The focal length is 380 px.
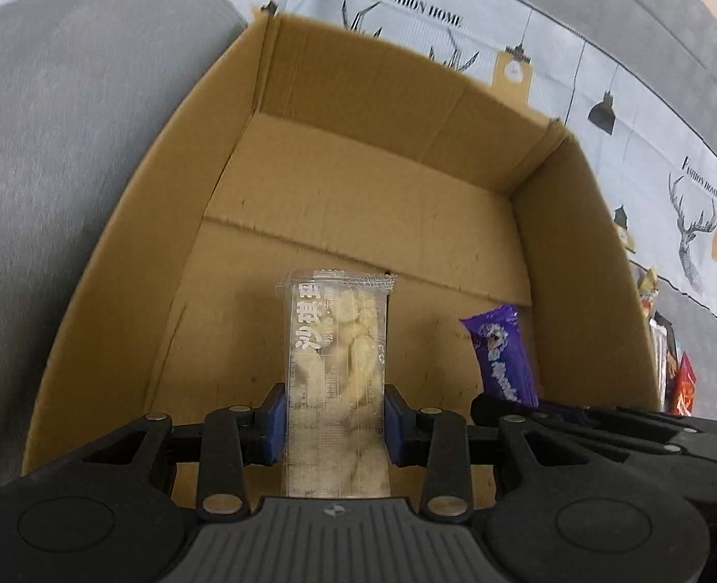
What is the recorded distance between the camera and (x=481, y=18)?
0.394 m

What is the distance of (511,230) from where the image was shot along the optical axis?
0.340 meters

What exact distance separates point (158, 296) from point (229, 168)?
12.9cm

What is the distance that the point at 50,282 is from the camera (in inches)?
3.97

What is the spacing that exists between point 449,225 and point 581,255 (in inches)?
4.51

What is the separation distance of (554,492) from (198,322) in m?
0.198

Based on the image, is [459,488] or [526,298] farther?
[526,298]

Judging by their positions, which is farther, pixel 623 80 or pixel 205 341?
pixel 623 80

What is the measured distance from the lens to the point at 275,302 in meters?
0.230

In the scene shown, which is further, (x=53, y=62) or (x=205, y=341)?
(x=205, y=341)

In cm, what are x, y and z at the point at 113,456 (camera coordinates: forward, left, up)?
(7.1, 5.8, -3.9)

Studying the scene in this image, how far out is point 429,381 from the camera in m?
0.241

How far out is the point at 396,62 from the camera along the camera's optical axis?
0.843 ft

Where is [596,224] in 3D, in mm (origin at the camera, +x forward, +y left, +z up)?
(255, -187, 53)

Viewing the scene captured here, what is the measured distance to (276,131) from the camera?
0.298 metres

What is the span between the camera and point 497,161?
1.063 ft

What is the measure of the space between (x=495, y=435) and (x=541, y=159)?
0.303 meters

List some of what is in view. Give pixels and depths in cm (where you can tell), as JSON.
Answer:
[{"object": "clear-wrapped pale rice snack bar", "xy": [336, 366]}, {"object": "open cardboard box", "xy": [106, 284], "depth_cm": 11.4}]
